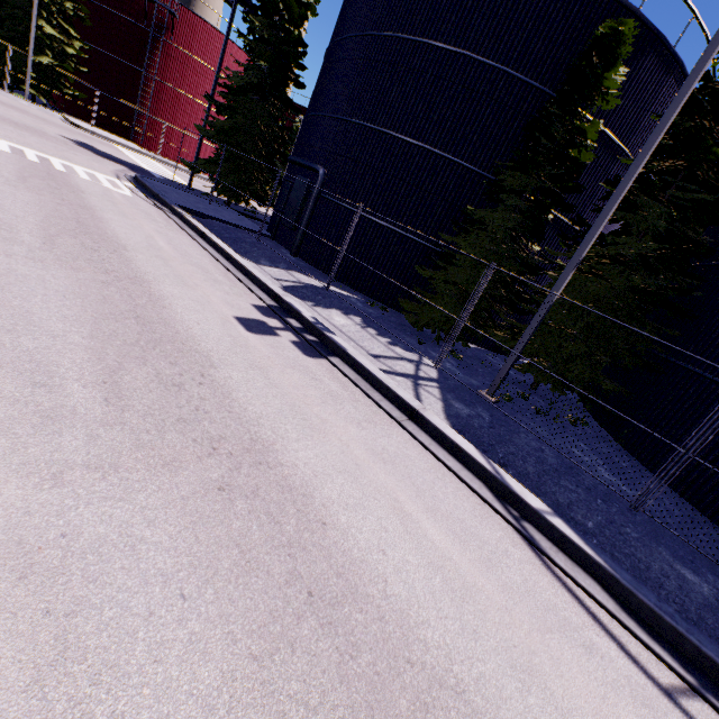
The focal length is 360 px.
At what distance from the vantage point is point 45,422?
334cm

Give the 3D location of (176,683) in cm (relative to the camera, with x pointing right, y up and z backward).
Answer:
(-109, -193, -214)

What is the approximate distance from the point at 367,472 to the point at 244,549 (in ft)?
6.63

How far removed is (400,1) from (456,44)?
3052 millimetres

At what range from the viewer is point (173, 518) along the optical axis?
3047 millimetres

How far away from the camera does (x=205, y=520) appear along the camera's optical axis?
3150 mm

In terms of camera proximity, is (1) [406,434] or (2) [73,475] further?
(1) [406,434]

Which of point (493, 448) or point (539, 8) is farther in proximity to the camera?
point (539, 8)

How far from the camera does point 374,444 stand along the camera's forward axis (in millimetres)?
5449

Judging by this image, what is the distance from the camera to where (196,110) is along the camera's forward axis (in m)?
35.1

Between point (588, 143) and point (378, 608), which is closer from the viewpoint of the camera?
point (378, 608)

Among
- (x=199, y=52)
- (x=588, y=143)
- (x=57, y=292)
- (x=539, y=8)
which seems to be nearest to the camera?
(x=57, y=292)

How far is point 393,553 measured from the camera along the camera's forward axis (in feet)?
12.2

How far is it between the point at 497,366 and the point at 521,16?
11.9 meters

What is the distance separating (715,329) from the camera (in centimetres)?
1004

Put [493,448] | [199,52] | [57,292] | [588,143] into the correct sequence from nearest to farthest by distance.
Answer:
1. [57,292]
2. [493,448]
3. [588,143]
4. [199,52]

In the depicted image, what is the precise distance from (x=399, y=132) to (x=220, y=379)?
12996 millimetres

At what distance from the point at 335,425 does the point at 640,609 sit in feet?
14.7

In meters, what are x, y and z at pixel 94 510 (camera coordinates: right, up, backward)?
(-2.08, -1.19, -2.83)

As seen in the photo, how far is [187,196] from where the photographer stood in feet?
59.6

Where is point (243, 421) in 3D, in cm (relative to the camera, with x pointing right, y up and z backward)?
(-148, -80, -459)

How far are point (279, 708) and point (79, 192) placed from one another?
1395 centimetres

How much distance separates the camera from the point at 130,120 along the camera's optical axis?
110 ft
